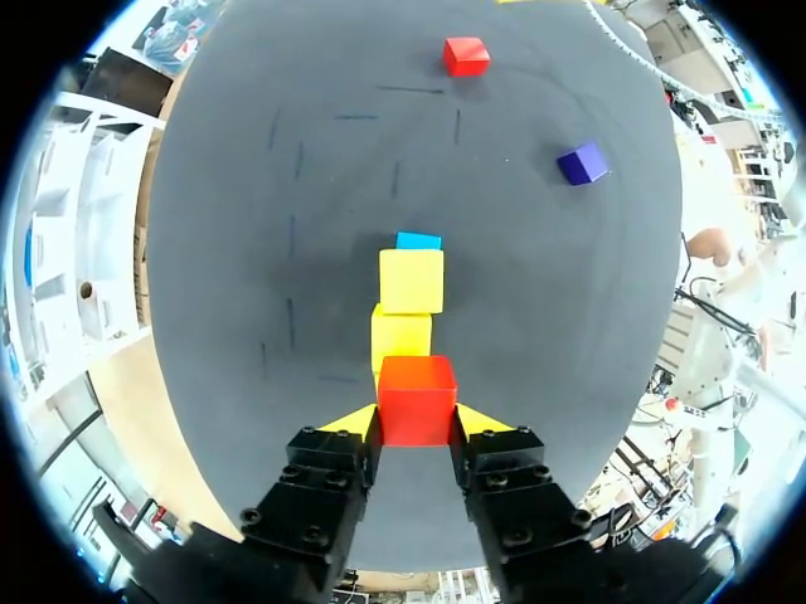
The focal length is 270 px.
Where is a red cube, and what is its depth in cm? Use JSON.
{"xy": [416, 384], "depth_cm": 10.3}
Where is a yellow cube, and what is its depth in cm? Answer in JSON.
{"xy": [412, 273], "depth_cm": 12.4}
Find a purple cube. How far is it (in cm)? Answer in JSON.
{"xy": [583, 166], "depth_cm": 16.7}
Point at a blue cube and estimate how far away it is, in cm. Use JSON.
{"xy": [407, 239], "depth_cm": 20.0}
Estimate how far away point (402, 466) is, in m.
0.26
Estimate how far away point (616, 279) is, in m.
0.22
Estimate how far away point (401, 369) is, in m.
0.12
